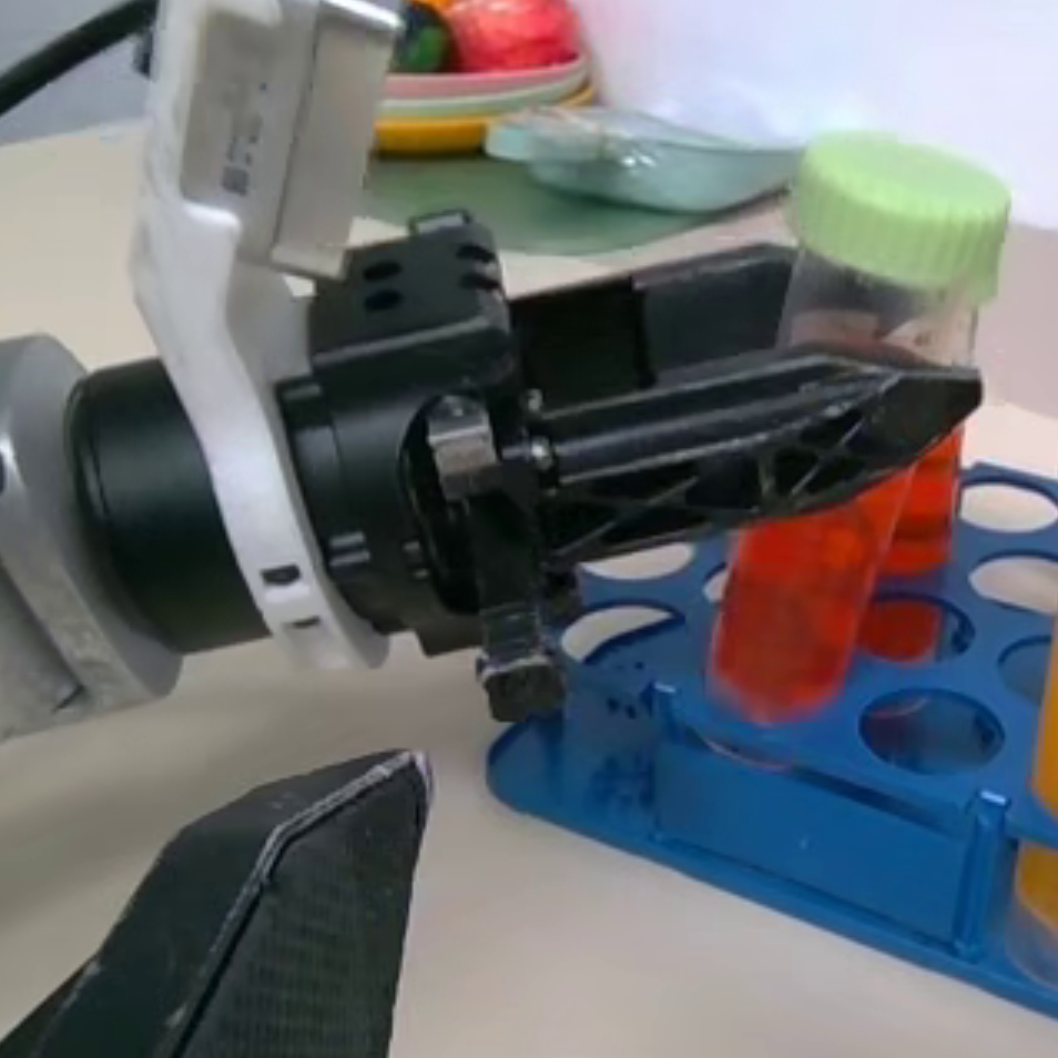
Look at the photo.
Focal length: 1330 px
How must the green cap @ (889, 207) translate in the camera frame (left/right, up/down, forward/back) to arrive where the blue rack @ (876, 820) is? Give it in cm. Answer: 0.0 cm to the left, 10.9 cm down, 1.8 cm forward
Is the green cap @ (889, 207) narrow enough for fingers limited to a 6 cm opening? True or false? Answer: true
